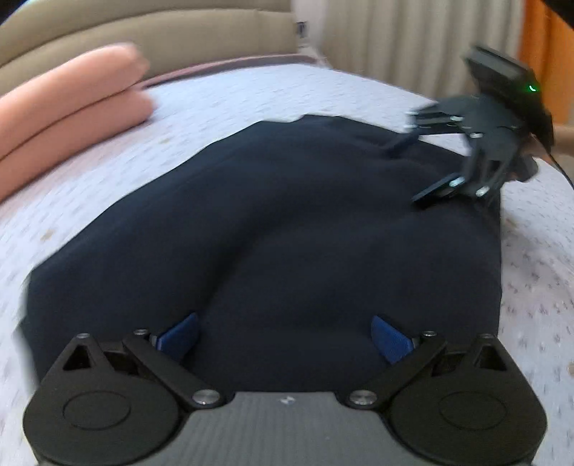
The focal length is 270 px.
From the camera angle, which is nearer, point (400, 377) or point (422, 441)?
point (422, 441)

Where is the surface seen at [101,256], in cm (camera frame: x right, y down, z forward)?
(-11.8, 0.1, 14.0)

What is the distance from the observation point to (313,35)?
1.59 meters

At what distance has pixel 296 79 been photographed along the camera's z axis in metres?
0.86

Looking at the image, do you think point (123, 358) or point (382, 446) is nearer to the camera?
point (382, 446)

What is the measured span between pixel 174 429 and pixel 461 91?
180.7 cm

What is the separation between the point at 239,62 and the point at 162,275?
4.187ft

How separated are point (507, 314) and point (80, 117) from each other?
0.70 meters

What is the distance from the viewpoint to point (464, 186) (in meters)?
0.20

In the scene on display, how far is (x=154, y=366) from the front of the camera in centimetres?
6.7

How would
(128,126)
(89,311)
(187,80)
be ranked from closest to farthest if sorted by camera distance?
(89,311) → (128,126) → (187,80)

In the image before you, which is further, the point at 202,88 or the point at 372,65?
the point at 372,65

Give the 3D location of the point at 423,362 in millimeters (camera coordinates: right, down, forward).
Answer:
(43, 34, 72)

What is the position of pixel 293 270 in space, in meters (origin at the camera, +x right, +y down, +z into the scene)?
(0.003, 0.009, 0.152)

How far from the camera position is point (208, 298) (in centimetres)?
13.7

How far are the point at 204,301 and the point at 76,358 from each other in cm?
7.7

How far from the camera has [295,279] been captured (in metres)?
0.15

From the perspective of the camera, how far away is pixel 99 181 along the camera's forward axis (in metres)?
0.30

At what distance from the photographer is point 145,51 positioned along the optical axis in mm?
709

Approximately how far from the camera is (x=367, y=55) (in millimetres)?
1411

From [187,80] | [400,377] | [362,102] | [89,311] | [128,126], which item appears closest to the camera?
[400,377]

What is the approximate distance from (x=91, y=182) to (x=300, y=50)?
5.750 feet
